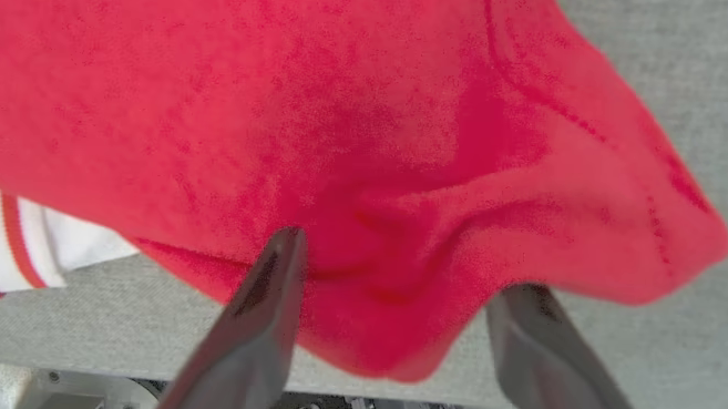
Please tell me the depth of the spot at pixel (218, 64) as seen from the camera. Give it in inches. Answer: About 4.4 inches.
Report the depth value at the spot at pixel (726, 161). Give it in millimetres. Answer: The depth is 121 millimetres.
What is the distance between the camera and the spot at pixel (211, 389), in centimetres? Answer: It's about 7.4 centimetres away.
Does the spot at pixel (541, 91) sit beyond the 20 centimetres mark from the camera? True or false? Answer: False.
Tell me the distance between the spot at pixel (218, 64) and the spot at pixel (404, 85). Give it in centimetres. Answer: ~3.8 centimetres
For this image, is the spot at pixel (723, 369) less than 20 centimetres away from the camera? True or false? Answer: True.
